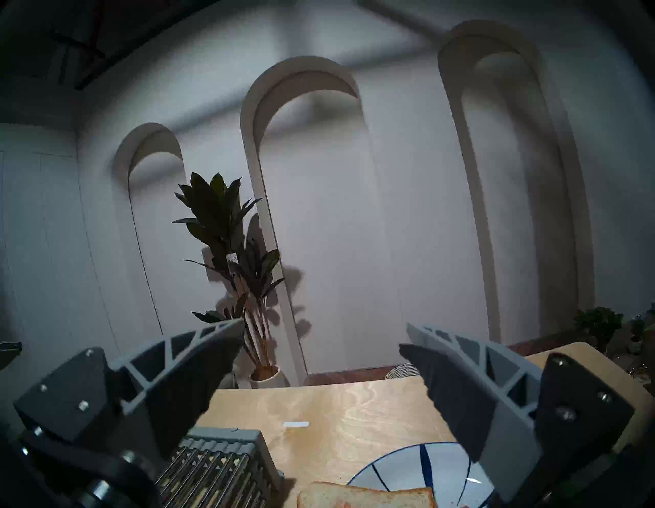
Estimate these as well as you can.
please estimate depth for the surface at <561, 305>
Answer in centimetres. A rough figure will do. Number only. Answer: 148
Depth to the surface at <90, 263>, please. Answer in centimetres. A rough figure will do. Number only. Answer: 194
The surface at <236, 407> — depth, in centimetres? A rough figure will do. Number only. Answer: 45
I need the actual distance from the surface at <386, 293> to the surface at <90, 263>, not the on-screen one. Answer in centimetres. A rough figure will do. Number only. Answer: 256
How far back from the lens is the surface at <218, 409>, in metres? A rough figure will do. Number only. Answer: 0.45
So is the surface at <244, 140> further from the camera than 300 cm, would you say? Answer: No.
